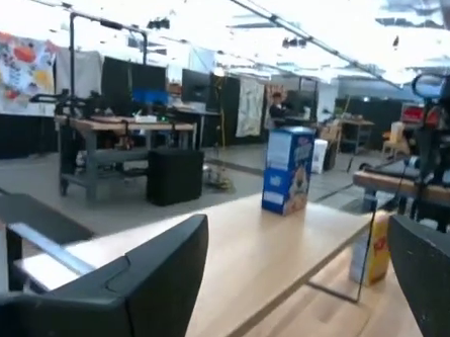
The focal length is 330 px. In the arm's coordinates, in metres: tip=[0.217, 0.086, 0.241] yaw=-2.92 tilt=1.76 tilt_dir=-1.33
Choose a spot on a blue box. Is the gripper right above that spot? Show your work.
Blue box: pixel (291, 142)
Spot straight below the gripper: below the picture
Offset right in the picture ~ 0.016 m
Offset up in the picture ~ 0.351 m
Picture right, in the arm's axes = (cos(yaw), sin(yaw)) = (cos(-2.92), sin(-2.92)) = (-0.976, -0.220)
Picture up, in the arm's axes = (-sin(yaw), cos(yaw)) = (0.220, -0.976)
Move = offset right * picture right + offset up * picture up = 0.016 * (-0.976, -0.220) + 0.351 * (0.220, -0.976) = (0.062, -0.346) m
New position = tip + move = (0.217, 0.086) + (0.062, -0.346) = (0.279, -0.260) m
Length of the move = sqrt(0.062**2 + (-0.346)**2) = 0.352 m
Lined up (within 0.02 m)? 0.352 >= 0.02, so no
